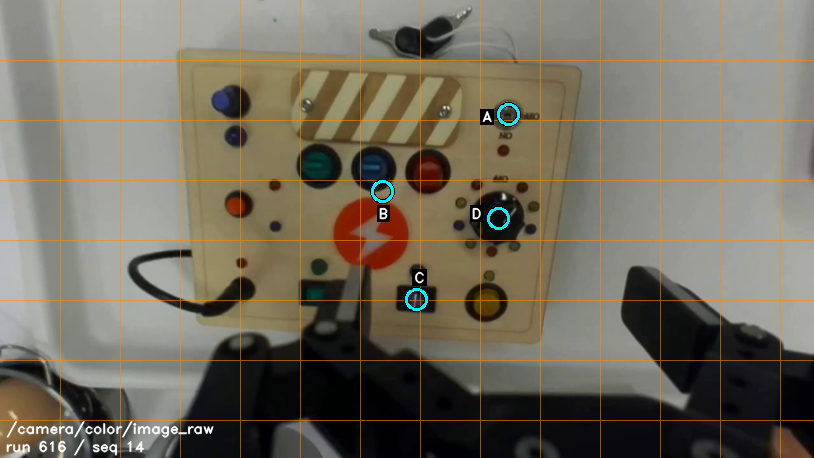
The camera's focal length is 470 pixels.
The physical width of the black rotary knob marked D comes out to 26 mm.
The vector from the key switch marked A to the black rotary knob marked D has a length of 50 mm.
